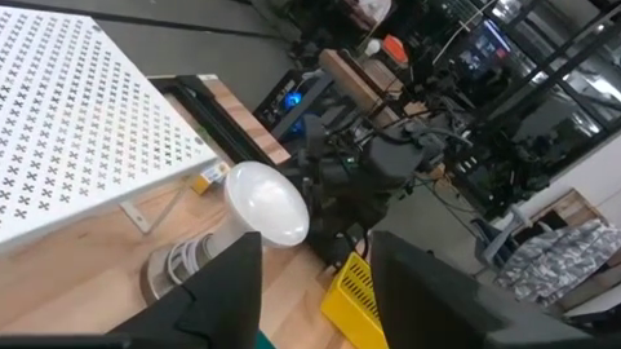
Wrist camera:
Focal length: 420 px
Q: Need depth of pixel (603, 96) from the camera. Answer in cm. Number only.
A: 405.2
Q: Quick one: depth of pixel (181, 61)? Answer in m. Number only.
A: 2.811
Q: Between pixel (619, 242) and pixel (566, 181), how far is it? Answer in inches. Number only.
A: 72.6
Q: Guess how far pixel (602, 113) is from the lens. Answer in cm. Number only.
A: 408.1
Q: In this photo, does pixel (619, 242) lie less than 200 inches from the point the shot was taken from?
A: yes
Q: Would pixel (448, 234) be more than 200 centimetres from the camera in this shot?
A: yes
